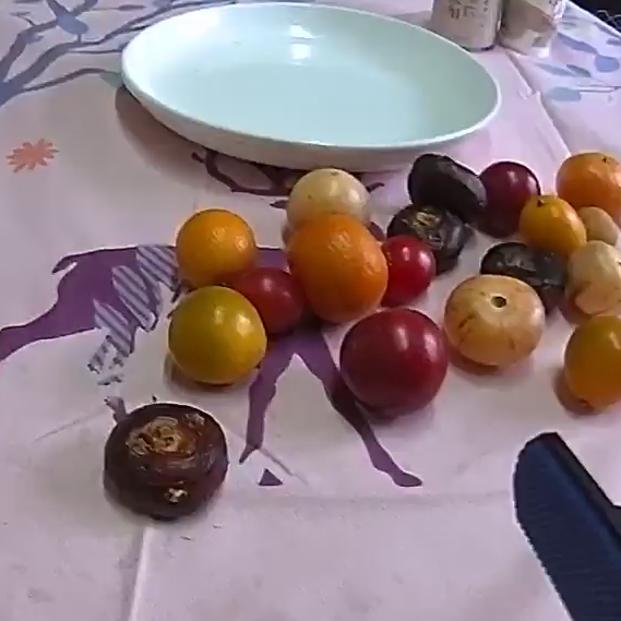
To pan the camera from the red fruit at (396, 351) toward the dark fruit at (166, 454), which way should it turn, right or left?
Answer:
left
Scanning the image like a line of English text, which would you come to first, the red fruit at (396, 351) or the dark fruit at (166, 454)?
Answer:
the dark fruit
